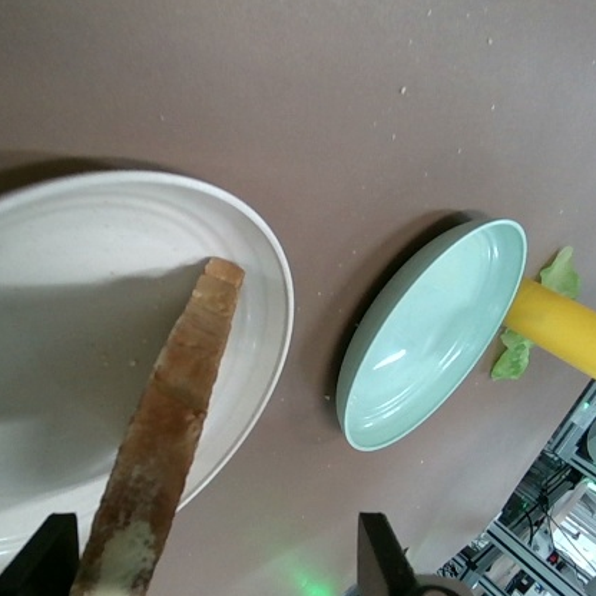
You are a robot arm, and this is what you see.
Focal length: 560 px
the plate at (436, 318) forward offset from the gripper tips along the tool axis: 28.0 centimeters
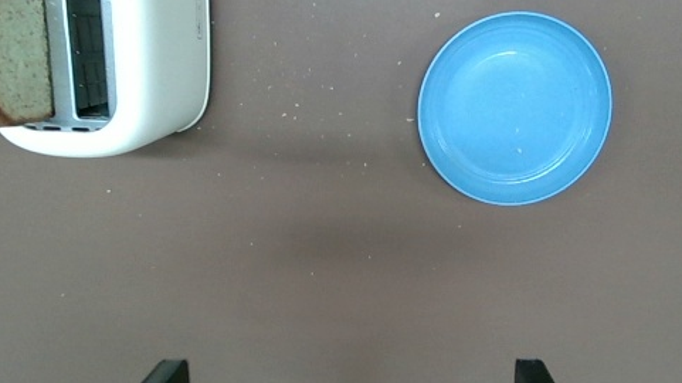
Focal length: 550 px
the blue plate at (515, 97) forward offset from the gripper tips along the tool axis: 41.6 centimeters
